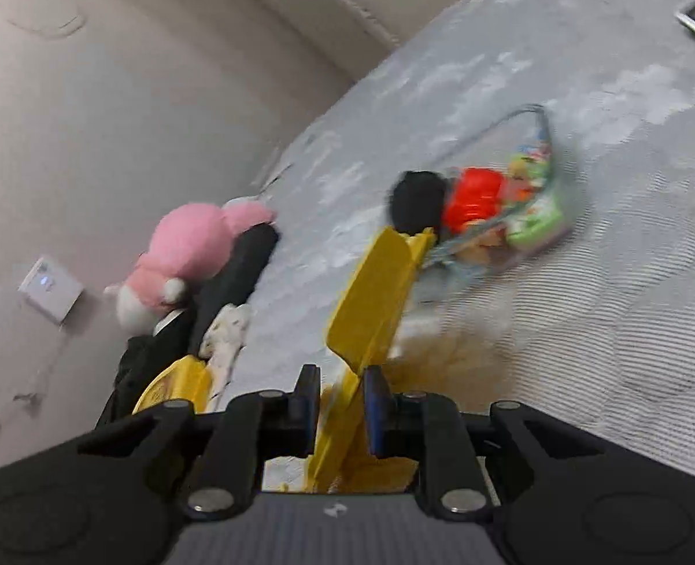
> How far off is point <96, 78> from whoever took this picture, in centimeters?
123.9 cm
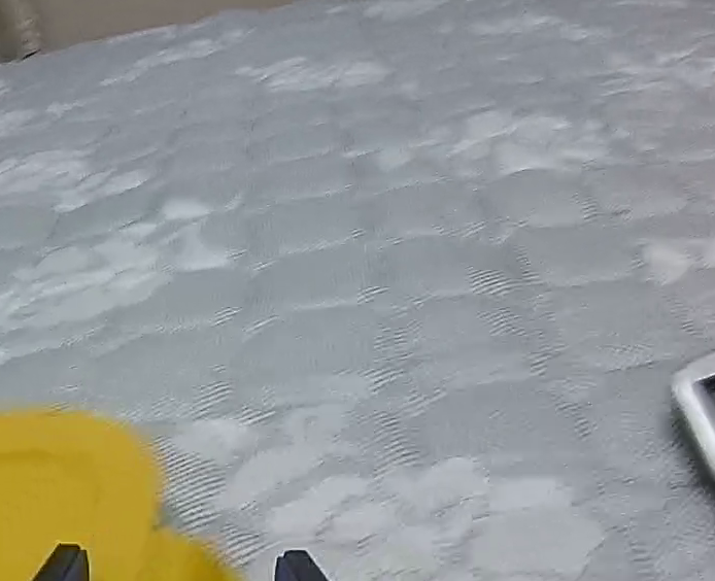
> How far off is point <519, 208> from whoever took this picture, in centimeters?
45.5 cm
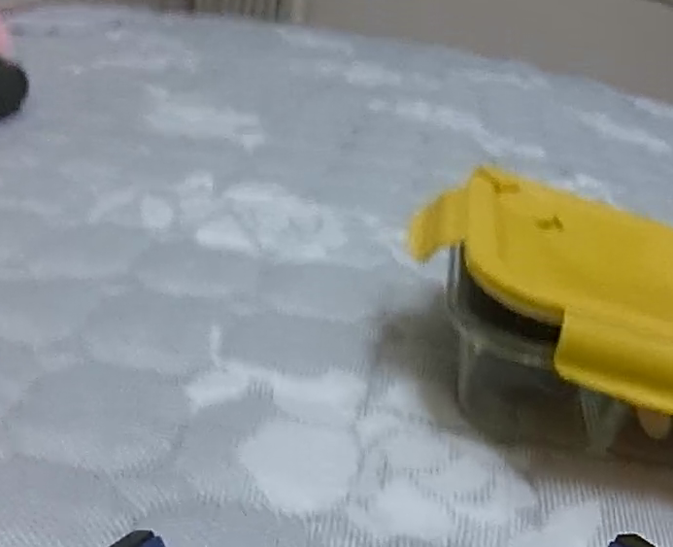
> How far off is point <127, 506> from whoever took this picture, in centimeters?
23.8 cm
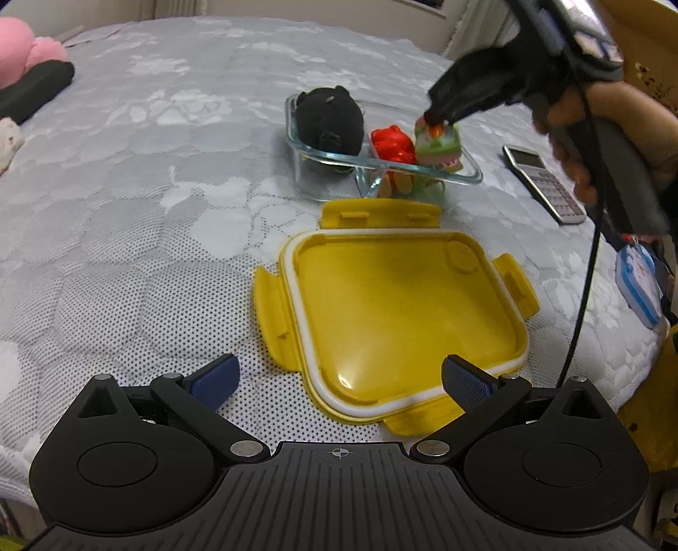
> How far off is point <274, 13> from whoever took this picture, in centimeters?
143.7 cm
